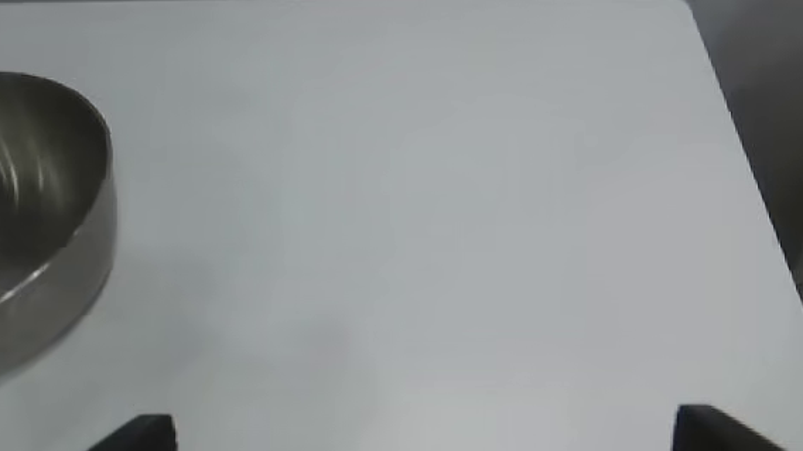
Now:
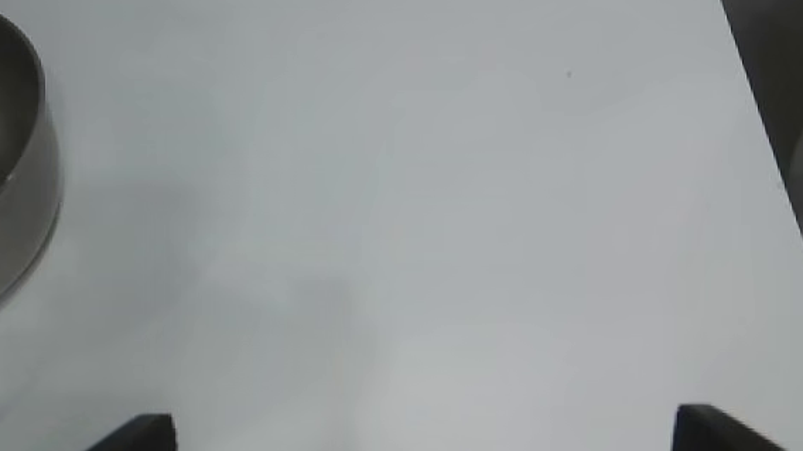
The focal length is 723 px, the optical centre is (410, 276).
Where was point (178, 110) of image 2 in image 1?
[218, 175]
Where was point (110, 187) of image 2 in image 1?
[156, 243]
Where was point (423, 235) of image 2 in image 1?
[441, 286]
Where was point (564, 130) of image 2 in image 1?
[571, 193]
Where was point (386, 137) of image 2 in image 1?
[407, 199]
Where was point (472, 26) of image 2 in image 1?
[486, 100]
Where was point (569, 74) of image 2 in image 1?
[574, 143]
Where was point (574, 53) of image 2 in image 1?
[579, 124]
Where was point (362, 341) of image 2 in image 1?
[385, 382]
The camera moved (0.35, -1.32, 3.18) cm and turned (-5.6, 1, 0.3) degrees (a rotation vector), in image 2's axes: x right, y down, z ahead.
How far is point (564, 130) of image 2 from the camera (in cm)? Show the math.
In image 1: (571, 193)
Lens distortion: small
Without the rotation = (571, 193) rotated by (5.6, -1, -0.3) degrees = (560, 120)
Shift in y = 120 - 130 = -10 px
Pixels from centre = 120 - 276 = -156 px
Depth = (focal length · move down - pixels from centre · move ahead) / shift = (723 · (-1.32) - (-156) · 3.18) / (-10) = (-954.36 - (-496.08)) / (-10) = -458.28 / (-10) = 45.8 cm
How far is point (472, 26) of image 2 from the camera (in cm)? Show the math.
In image 1: (486, 100)
Lens distortion: small
Without the rotation = (486, 100) rotated by (5.6, -1, -0.3) degrees = (474, 23)
Shift in y = 23 - 26 = -3 px, too small to triangulate
Estimated depth ≈ 50.8 cm
